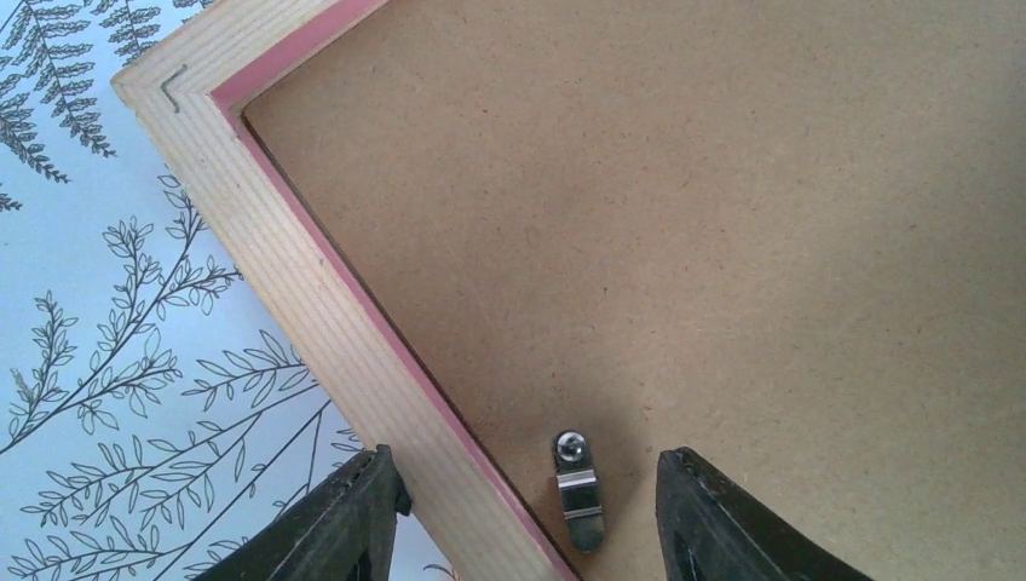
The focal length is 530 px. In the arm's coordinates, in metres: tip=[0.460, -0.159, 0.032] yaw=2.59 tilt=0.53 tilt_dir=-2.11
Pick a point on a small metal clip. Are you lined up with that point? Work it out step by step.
Small metal clip: at (571, 450)
Going straight down, the gripper lands at: (526, 455)
Error right in the picture: about 0.010 m
Error up in the picture: about 0.001 m
Picture right, in the arm's axes = (cos(yaw), sin(yaw)) = (cos(2.59), sin(2.59)) = (-0.852, 0.524)
Picture up, in the arm's axes = (-sin(yaw), cos(yaw)) = (-0.524, -0.852)
Move = error right * picture right + error up * picture up = 0.010 * (-0.852, 0.524) + 0.001 * (-0.524, -0.852) = (-0.009, 0.004) m
New position = tip + move = (0.460, -0.159) + (-0.009, 0.004) = (0.451, -0.155) m
Length of the move = sqrt((-0.009)^2 + 0.004^2) = 0.010 m
Lined up (within 0.02 m)? 0.010 < 0.02, so yes
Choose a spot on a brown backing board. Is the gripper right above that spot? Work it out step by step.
Brown backing board: at (668, 205)
Going straight down, the gripper lands at: (526, 455)
Error right in the picture: about 0.033 m
Error up in the picture: about 0.055 m
Picture right, in the arm's axes = (cos(yaw), sin(yaw)) = (cos(2.59), sin(2.59)) = (-0.852, 0.524)
Picture up, in the arm's axes = (-sin(yaw), cos(yaw)) = (-0.524, -0.852)
Move = error right * picture right + error up * picture up = 0.033 * (-0.852, 0.524) + 0.055 * (-0.524, -0.852) = (-0.057, -0.030) m
New position = tip + move = (0.460, -0.159) + (-0.057, -0.030) = (0.403, -0.189) m
Length of the move = sqrt((-0.057)^2 + (-0.030)^2) = 0.064 m
Lined up (within 0.02 m)? 0.064 >= 0.02, so no
